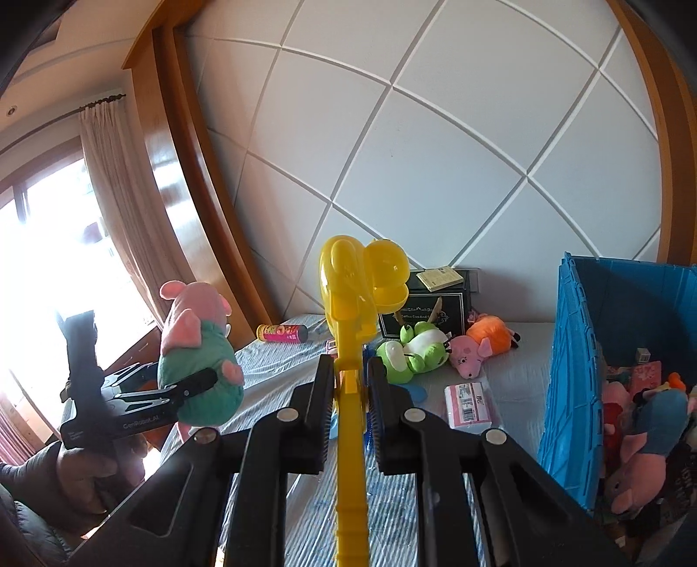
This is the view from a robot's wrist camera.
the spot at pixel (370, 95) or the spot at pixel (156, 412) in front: The spot at pixel (156, 412).
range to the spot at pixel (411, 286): 28.9 inches.
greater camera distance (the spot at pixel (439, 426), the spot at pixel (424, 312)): The spot at pixel (424, 312).
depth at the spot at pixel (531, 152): 18.8 inches.
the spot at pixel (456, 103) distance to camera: 19.9 inches.
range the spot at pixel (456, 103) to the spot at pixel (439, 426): 28.4 inches.
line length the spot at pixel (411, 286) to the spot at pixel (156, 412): 26.6 inches.
